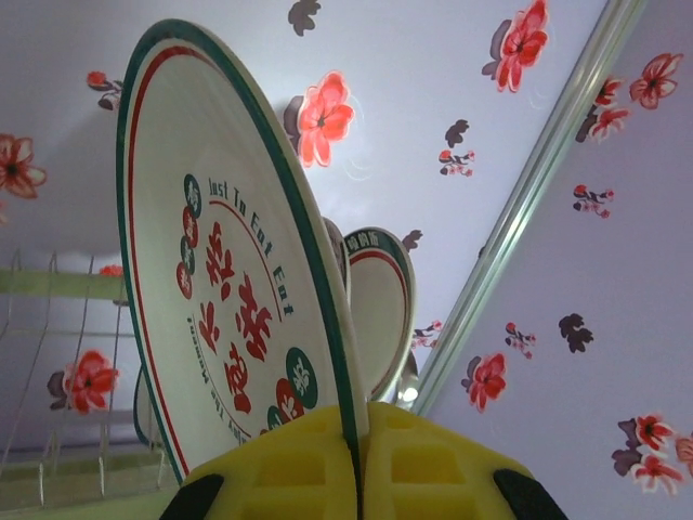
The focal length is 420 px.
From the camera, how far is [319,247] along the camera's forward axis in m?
0.074

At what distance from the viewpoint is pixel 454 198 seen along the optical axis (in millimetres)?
667

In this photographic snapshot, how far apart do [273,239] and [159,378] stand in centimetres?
13.0

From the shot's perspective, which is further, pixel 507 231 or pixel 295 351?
pixel 507 231

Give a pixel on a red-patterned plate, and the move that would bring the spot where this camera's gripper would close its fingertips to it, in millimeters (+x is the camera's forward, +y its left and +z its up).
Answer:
(238,282), offset (54, 40, 29)

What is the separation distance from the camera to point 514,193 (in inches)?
27.47

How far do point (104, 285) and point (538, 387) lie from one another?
0.617m

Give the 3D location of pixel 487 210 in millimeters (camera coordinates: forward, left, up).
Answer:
(703, -231, 84)

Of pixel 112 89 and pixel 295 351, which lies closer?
pixel 295 351

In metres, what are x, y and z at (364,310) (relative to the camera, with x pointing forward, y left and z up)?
(0.406, -0.014, -0.048)

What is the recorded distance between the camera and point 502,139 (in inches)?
25.36

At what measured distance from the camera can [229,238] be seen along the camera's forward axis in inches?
5.71

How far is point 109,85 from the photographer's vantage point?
44.0cm

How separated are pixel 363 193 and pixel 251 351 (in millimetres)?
479

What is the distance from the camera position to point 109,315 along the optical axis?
22.22 inches

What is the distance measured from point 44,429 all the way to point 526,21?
2.937ft

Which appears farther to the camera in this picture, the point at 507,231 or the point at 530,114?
the point at 507,231

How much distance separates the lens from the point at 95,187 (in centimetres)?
48.3
